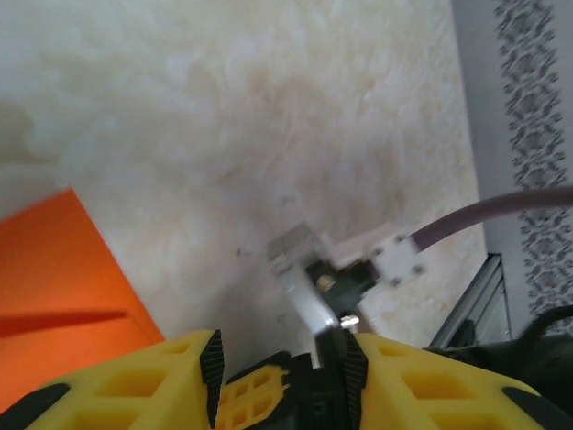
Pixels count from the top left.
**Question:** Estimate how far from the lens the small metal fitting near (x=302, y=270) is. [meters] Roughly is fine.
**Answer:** 0.14 meters

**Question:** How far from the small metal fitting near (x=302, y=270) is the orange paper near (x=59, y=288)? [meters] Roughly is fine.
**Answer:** 0.10 meters

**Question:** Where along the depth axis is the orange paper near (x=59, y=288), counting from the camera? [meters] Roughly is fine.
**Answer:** 0.14 meters

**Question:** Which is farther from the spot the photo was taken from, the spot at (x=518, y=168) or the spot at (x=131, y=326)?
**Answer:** The spot at (x=518, y=168)

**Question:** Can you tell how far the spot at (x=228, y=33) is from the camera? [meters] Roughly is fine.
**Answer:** 0.21 meters

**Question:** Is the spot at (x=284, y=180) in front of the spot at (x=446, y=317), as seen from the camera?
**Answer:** Yes

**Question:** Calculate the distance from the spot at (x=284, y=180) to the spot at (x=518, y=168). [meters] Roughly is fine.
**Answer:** 0.53 meters

